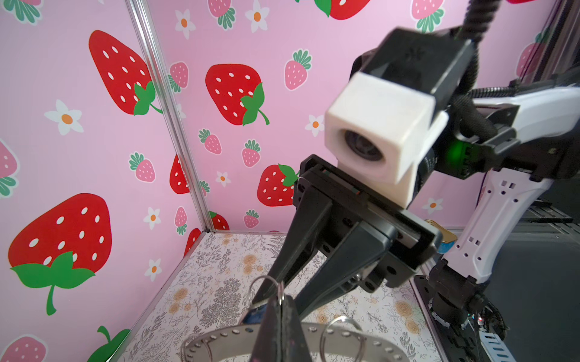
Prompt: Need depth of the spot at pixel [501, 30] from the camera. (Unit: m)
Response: Approx. 0.463 meters.

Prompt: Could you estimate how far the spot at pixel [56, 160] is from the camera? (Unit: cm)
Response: Approx. 40.6 centimeters.

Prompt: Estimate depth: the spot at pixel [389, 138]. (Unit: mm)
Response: Approx. 64 millimeters.

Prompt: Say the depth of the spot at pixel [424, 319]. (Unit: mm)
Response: Approx. 477 millimeters.

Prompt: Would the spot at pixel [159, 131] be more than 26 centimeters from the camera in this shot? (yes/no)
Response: Yes.

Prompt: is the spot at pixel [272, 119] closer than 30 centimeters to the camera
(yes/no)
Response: No.

